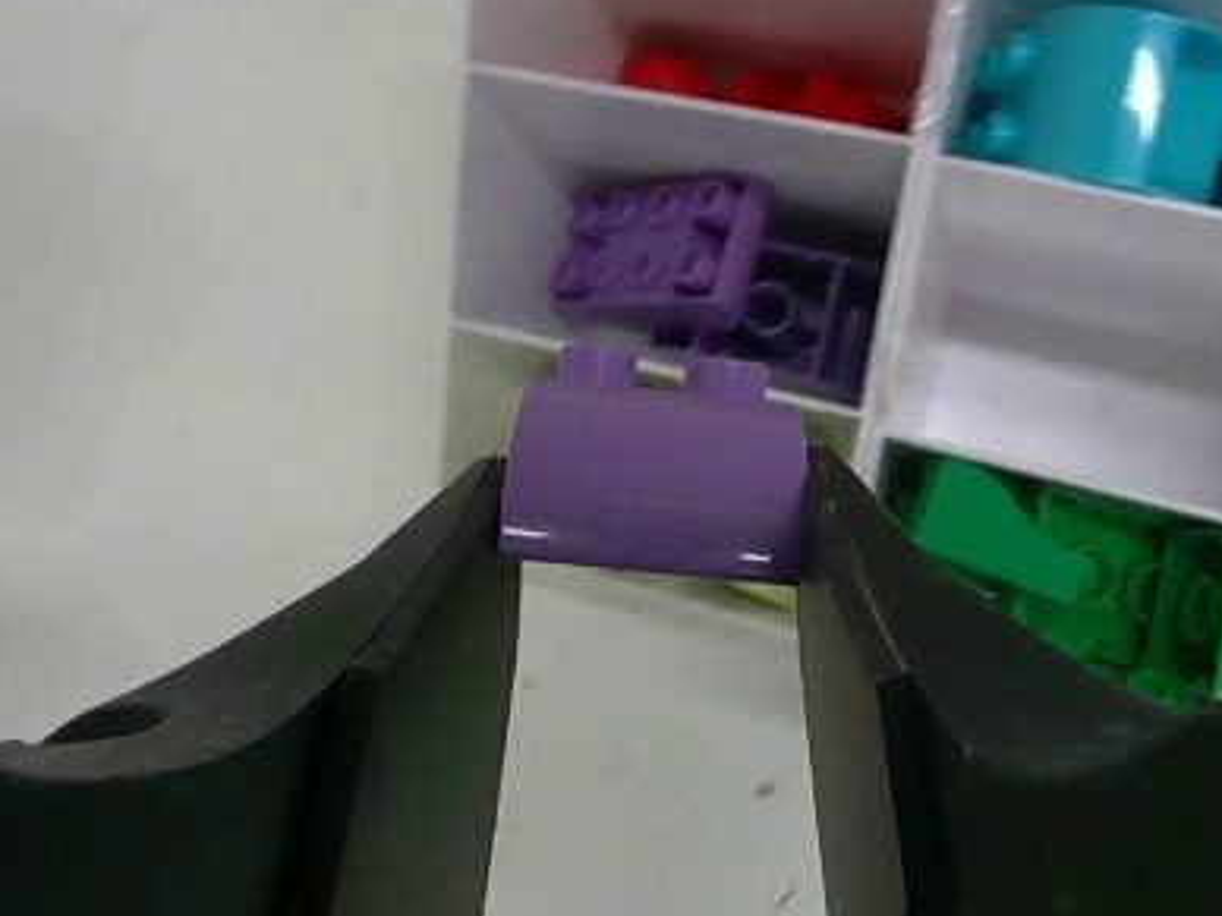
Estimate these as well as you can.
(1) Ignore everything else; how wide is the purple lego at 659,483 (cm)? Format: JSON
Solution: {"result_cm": 2.0}
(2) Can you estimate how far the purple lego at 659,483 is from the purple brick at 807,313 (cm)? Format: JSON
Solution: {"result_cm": 17.1}
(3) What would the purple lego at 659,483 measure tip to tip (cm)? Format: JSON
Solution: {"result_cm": 3.2}
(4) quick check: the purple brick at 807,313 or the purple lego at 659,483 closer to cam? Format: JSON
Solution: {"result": "purple lego"}
